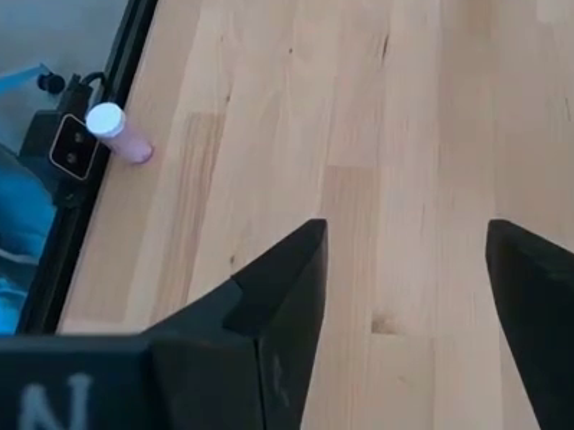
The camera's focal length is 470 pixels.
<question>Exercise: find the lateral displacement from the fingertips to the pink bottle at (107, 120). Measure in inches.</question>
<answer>8 inches to the left</answer>
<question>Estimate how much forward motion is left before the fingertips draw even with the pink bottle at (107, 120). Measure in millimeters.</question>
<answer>Approximately 236 millimeters</answer>
